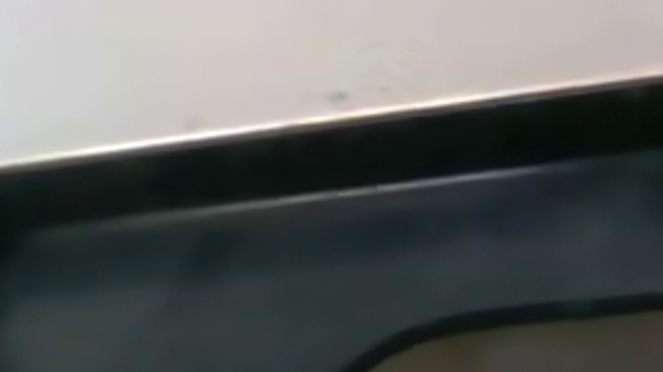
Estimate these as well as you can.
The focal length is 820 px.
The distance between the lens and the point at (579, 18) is 18.0 inches.
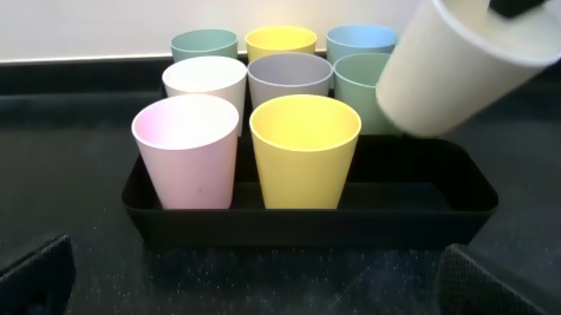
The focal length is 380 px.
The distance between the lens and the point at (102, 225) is 11.7 inches.
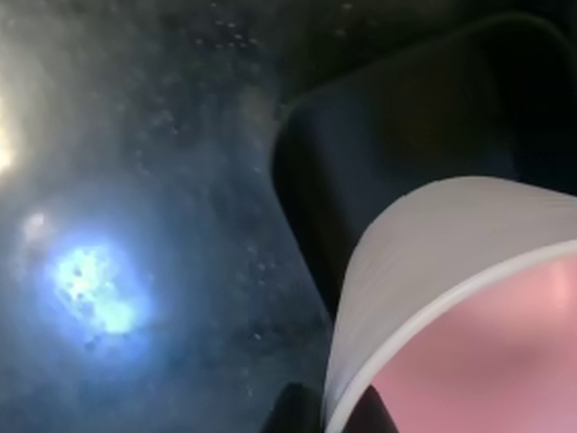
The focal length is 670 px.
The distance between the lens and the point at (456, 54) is 8.2 inches.
